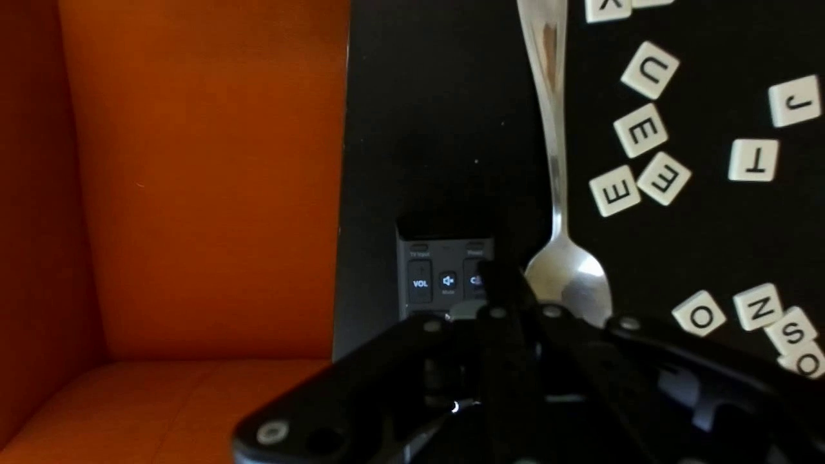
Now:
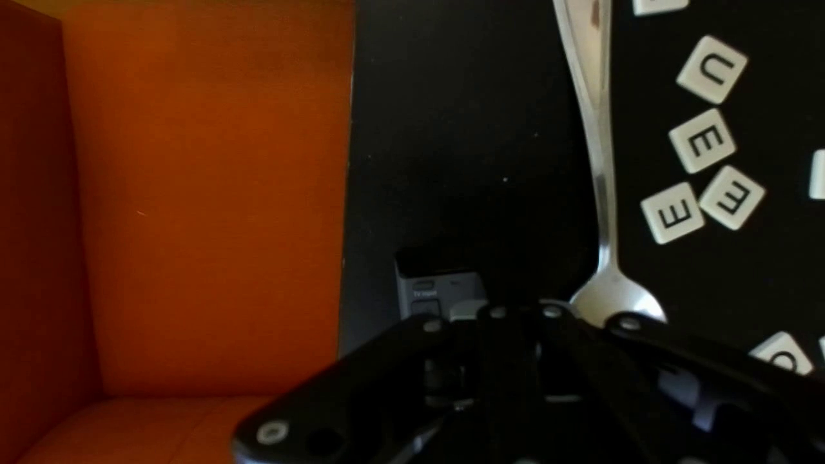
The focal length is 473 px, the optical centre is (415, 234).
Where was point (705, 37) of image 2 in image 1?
[644, 43]
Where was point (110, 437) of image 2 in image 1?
[116, 396]
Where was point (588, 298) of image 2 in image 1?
[543, 262]
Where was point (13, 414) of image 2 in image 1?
[24, 373]
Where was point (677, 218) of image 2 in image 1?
[618, 195]
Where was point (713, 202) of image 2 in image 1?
[648, 182]
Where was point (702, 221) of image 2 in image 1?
[639, 198]
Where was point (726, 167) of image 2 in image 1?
[659, 153]
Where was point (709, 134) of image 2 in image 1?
[646, 125]
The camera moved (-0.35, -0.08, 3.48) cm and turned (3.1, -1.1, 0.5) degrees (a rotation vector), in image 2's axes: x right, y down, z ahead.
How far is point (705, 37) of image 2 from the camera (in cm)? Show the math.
Match in image 1: (644, 43)
Lens distortion: small
With the camera's turn undone = (644, 43) rotated by (-3.1, 1.1, -0.5) degrees = (649, 69)
Shift in x = 649 - 705 = -56 px
Pixels from centre = 649 - 415 = 234 px
Depth = (focal length × move right - pixels from centre × move ahead) / shift = (473 × (-0.35) - 234 × 3.48) / (-56) = (-165.55 - 814.32) / (-56) = -979.87 / (-56) = 17.5 cm
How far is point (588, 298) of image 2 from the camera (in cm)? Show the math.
Match in image 1: (543, 262)
Lens distortion: small
With the camera's turn undone = (543, 262) rotated by (-3.1, 1.1, -0.5) degrees = (554, 287)
Shift in x = 554 - 588 = -34 px
Pixels from centre = 554 - 415 = 139 px
Depth = (focal length × move right - pixels from centre × move ahead) / shift = (473 × (-0.35) - 139 × 3.48) / (-34) = (-165.55 - 483.72) / (-34) = -649.27 / (-34) = 19.1 cm
